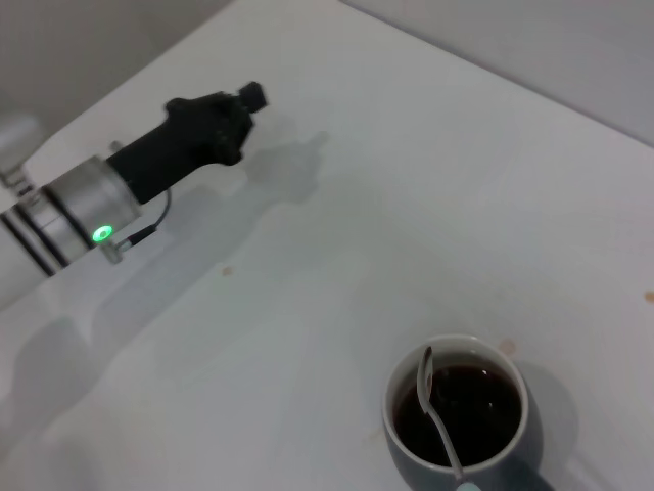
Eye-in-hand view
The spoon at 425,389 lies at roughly 37 centimeters from the camera.
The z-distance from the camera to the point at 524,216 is 50 centimeters.
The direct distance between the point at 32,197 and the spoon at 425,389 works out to 30 centimeters.
